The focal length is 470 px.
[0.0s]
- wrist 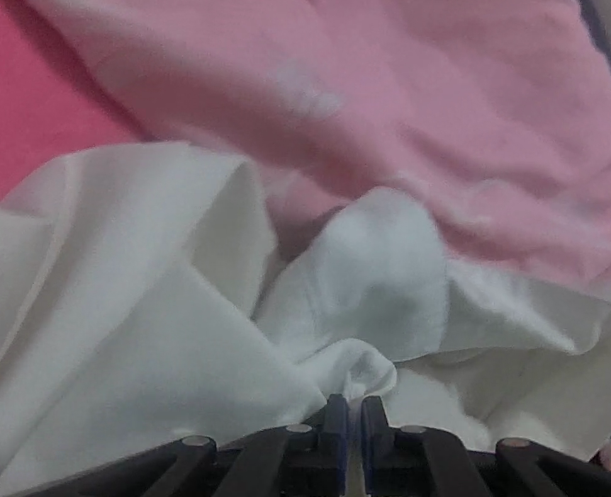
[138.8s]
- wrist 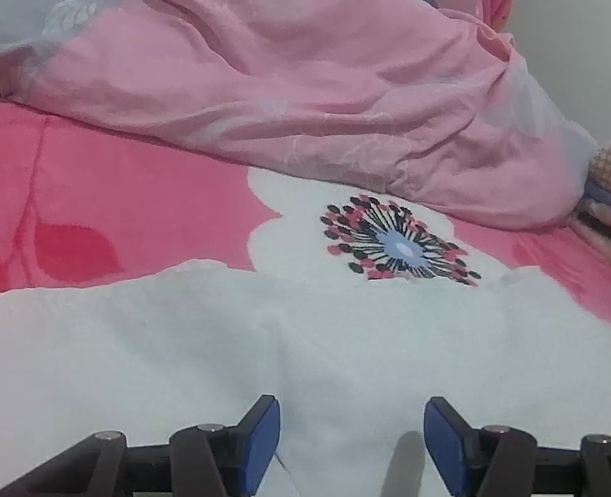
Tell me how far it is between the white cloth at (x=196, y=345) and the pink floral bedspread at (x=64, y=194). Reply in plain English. That's roughly 6.0 inches.
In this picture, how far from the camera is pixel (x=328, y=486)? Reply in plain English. Its depth is about 5.4 inches.
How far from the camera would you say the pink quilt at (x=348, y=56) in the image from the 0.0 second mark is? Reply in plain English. I'd say 7.1 inches.
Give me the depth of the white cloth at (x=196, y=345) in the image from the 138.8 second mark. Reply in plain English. 6.5 inches, roughly.
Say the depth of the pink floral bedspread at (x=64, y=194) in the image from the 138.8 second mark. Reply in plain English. 9.9 inches.
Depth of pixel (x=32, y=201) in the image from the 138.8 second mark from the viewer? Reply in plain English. About 9.3 inches.
